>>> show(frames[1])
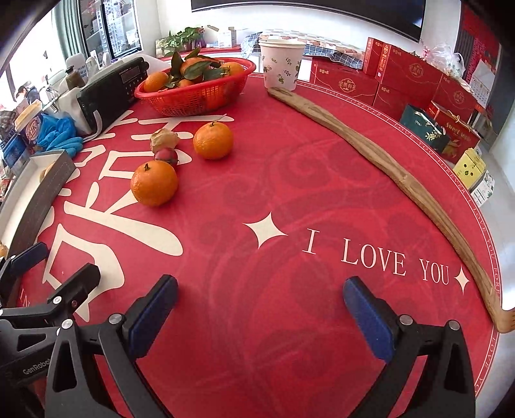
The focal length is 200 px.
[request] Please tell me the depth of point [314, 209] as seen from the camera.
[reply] I'd estimate 14.4 centimetres.
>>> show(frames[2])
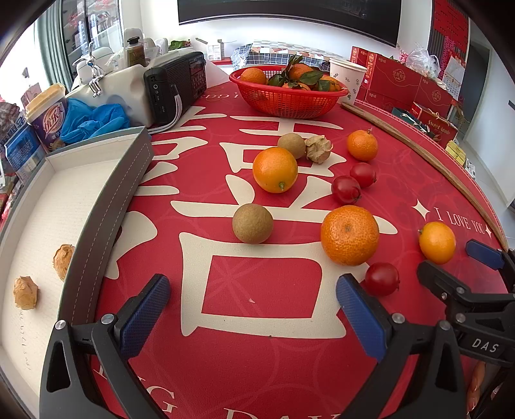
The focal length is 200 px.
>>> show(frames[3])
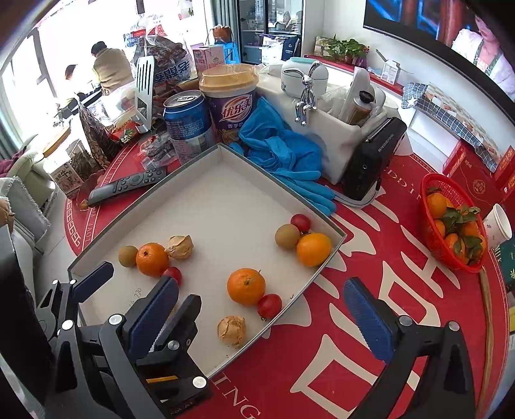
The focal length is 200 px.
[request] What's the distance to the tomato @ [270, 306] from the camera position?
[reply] It's about 16.7 centimetres away.
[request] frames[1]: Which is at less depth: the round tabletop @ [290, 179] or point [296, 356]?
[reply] point [296, 356]
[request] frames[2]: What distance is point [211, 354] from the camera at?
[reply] 8.9 centimetres, roughly.
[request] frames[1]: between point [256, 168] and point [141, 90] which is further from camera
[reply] Point [141, 90], I'd say.
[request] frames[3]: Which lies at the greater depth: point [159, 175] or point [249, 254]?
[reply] Point [159, 175] is further away.
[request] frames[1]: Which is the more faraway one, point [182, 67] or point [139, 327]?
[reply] I'd go with point [182, 67].
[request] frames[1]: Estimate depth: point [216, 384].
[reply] About 8.1 centimetres.
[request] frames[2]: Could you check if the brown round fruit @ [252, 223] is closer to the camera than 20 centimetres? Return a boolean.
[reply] True
